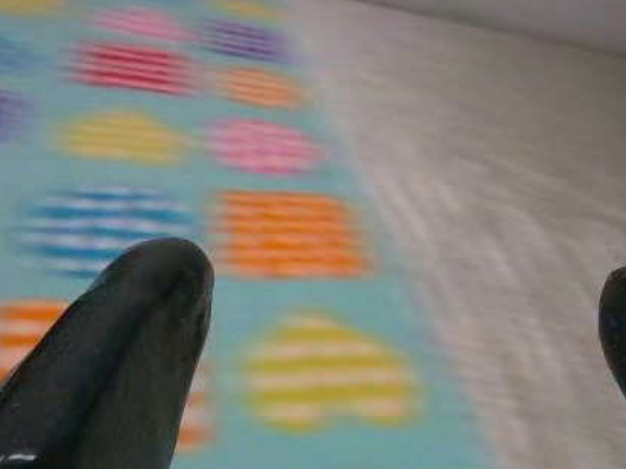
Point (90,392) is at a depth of 2.5 inches.
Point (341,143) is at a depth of 30.3 inches.
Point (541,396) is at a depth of 18.6 inches.
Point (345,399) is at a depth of 17.0 inches.
